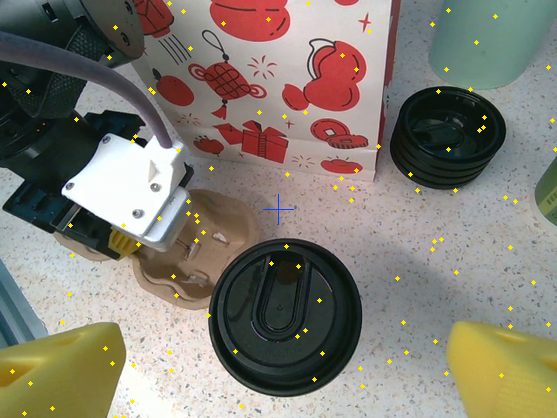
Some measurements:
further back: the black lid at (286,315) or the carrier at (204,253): the carrier
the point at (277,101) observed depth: 28 centimeters
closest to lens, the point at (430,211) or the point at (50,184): the point at (50,184)
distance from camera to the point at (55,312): 34 centimeters
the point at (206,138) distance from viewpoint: 36 centimeters
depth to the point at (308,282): 19 centimeters
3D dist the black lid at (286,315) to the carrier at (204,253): 17 centimeters
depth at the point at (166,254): 32 centimeters
